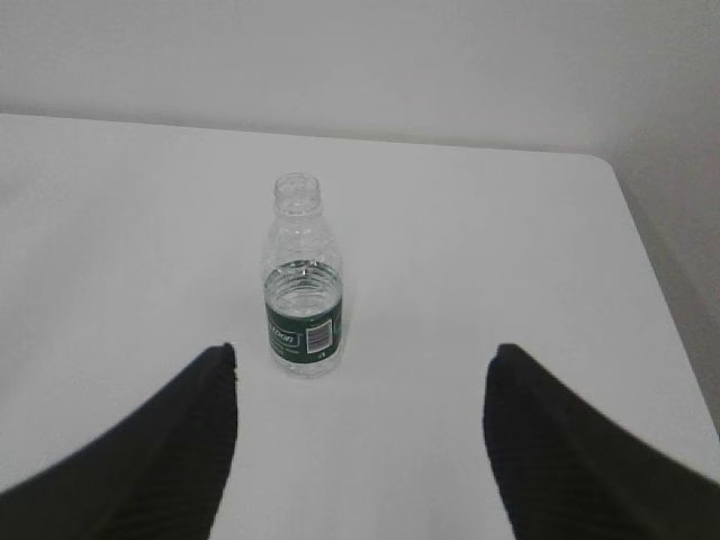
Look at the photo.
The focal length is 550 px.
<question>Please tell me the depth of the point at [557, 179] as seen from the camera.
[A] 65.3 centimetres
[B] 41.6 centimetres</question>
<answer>[A]</answer>
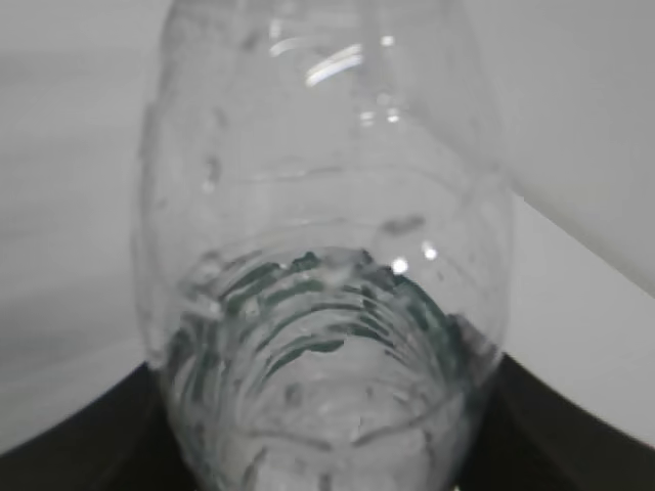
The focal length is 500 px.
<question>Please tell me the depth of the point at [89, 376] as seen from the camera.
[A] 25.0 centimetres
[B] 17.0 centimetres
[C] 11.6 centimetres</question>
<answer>[A]</answer>
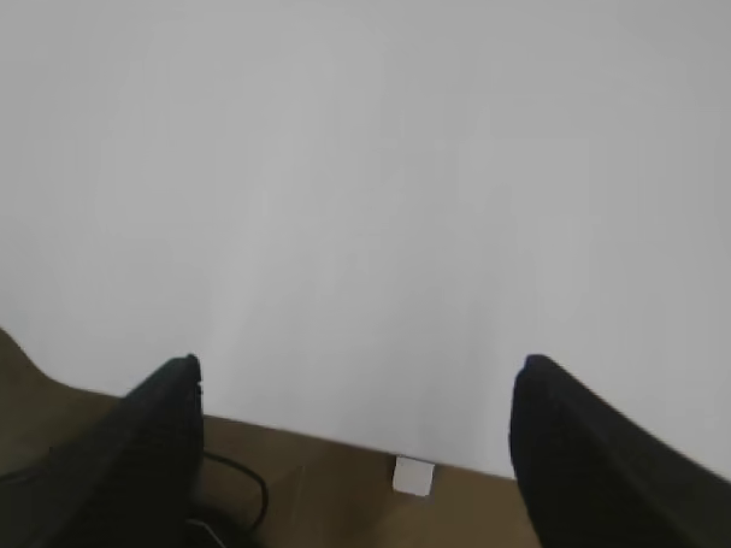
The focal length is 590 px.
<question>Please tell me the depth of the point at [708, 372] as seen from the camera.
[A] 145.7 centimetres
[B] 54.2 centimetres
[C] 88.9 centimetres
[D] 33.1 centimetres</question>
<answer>[D]</answer>
